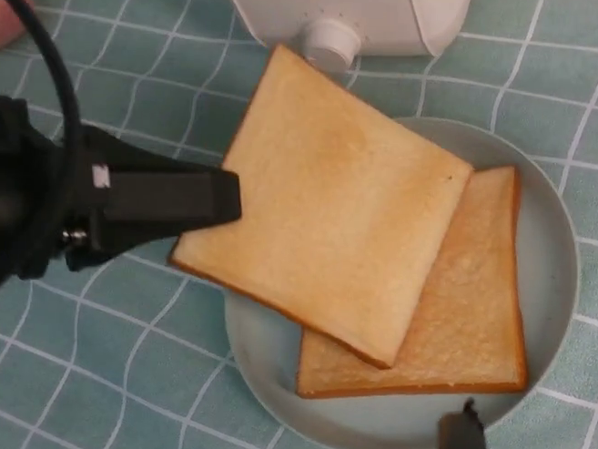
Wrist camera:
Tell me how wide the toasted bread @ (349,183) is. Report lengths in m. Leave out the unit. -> 0.116
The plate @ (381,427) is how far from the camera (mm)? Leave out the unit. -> 416
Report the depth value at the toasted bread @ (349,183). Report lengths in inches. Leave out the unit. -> 17.0
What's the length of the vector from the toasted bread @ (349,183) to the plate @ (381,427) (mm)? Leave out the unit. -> 127
